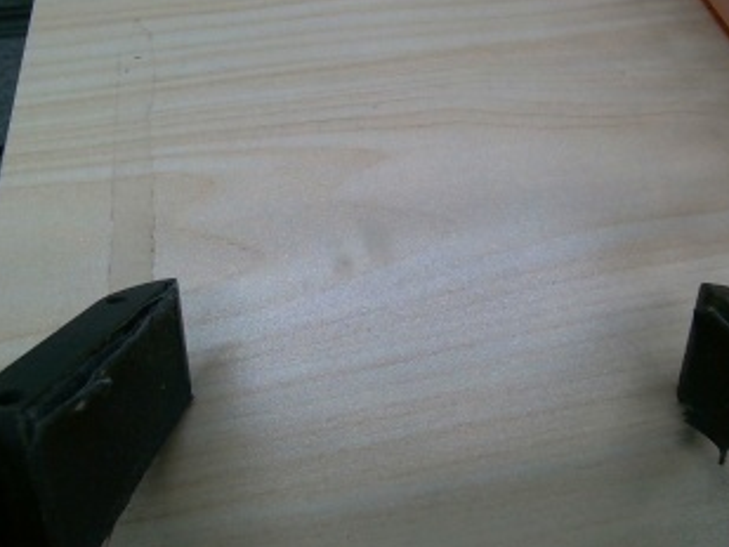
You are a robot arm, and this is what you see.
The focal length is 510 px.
Prompt: Any idea how far the spot at <204, 307> is from the spot at <76, 213> (cm)?
Response: The direct distance between the spot at <204, 307> and the spot at <76, 213> works out to 4.0 cm.

Prompt: From the camera, how far is the spot at <279, 324> (cm)?
Response: The camera sees the spot at <279, 324> at a depth of 10.3 cm.

Prompt: The spot at <631, 463> is it farther from camera than the spot at <71, 137>?
Response: Nope.

Prompt: I need to know which is nearer the camera, the spot at <166, 305> or the spot at <326, 324>.
Response: Comparing the spot at <166, 305> with the spot at <326, 324>, the nearer to the camera is the spot at <166, 305>.

Prompt: What's the depth of the spot at <204, 307> in this frame (cm)?
Response: The estimated depth of the spot at <204, 307> from the camera is 10.6 cm.

Prompt: The spot at <76, 213> is how far from the camera (cm)?
Response: The camera sees the spot at <76, 213> at a depth of 11.7 cm.

Prompt: Checking: how far is the spot at <166, 305> from the spot at <279, 324> (cm)?
Response: The spot at <166, 305> and the spot at <279, 324> are 2.8 cm apart.

